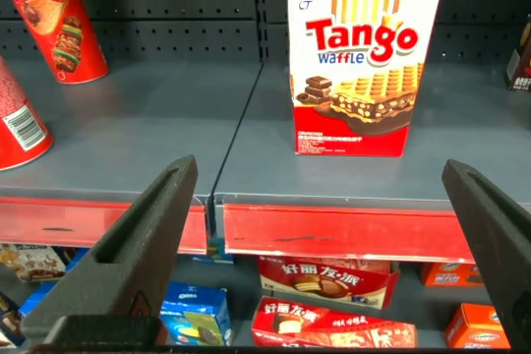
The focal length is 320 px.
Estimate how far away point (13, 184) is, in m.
0.279
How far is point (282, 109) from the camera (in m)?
0.370
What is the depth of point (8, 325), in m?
0.547
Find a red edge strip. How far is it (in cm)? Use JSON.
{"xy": [381, 221], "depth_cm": 24.9}
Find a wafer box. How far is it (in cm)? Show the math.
Pixel: (360, 73)
Endpoints: (289, 78), (421, 78)
Size in pixels = 421 - 289 = 132 px
True size: about 10.3 cm
Depth = focal length * true size / size in pixels = 320 * 10.3 / 132 = 25.0 cm
